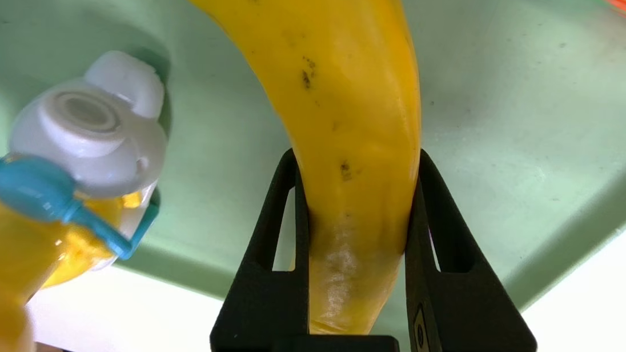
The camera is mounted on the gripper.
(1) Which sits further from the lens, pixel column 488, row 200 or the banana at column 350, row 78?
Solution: Pixel column 488, row 200.
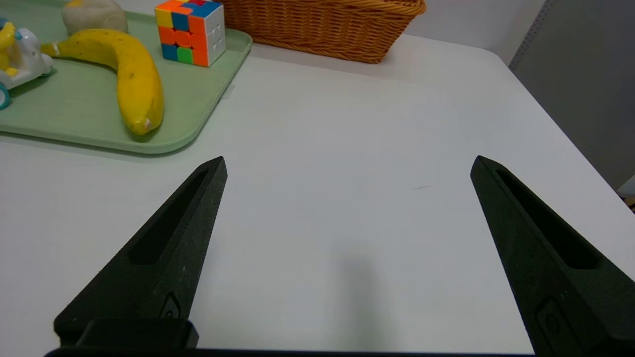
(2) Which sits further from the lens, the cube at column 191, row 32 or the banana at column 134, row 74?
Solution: The cube.
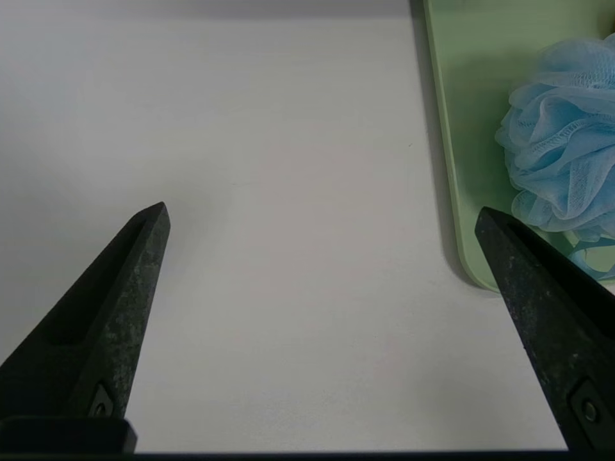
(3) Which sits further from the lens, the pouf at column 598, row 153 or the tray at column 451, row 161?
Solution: The tray.
